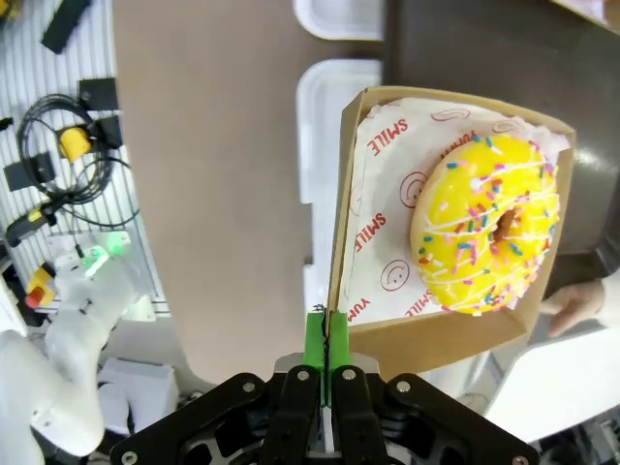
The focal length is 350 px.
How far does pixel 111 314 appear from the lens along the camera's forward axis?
0.604m

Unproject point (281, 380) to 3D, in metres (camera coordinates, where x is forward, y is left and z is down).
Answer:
(0.104, 0.009, 0.044)

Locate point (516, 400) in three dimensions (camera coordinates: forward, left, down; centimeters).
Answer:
(80.8, -58.7, 45.7)

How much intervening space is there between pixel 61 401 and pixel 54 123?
19.71 inches

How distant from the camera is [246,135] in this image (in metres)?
0.434

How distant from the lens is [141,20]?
1.146 ft

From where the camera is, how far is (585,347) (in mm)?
726

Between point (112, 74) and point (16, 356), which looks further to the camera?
point (112, 74)

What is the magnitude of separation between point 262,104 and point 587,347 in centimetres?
100.4

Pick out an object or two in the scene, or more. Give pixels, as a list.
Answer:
- yellow sprinkled donut [487,224]

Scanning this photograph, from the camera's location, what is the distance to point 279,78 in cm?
40.1

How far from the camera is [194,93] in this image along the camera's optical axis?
1.322 ft

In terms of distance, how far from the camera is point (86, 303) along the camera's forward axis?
1.796 feet

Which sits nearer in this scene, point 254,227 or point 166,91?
point 166,91

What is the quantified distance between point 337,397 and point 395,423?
0.067ft

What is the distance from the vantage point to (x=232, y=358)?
2.066 feet

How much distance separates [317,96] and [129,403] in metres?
1.975

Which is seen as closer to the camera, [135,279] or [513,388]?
[135,279]
